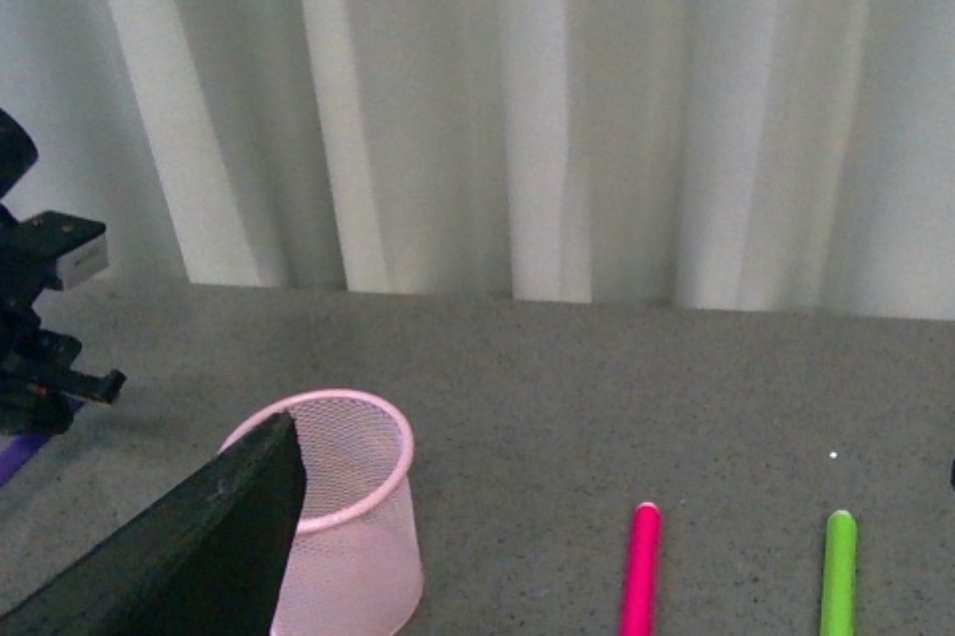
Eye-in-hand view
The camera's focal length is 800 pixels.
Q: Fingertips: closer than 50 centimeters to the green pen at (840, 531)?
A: Yes
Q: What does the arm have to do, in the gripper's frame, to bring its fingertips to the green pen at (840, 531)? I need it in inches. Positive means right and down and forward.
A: [5.8, 10.6, 8.7]
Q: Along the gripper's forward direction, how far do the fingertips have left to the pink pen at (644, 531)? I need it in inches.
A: 8.9
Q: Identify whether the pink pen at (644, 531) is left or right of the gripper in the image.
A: right
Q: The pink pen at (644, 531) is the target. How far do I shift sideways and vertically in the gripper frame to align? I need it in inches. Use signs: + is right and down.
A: [1.7, 10.8]
